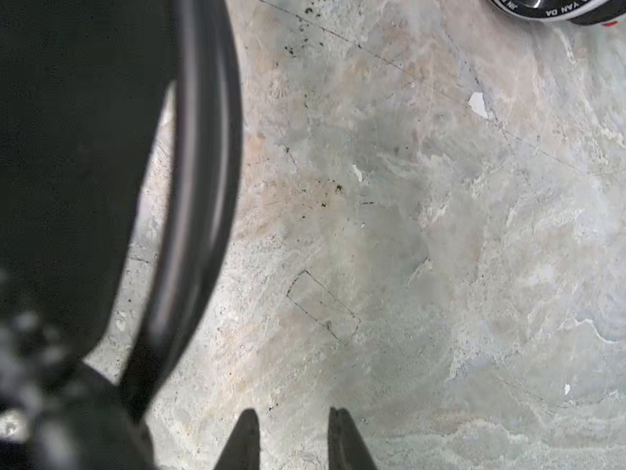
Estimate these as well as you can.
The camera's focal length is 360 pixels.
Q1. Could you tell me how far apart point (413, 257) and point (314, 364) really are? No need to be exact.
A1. 96 millimeters

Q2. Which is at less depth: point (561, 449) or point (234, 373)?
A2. Point (234, 373)

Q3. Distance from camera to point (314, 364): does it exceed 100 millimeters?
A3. Yes

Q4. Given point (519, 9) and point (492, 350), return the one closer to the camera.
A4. Point (519, 9)

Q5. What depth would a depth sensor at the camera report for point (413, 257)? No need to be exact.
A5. 253 millimeters

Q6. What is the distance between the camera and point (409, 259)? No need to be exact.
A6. 252 millimeters

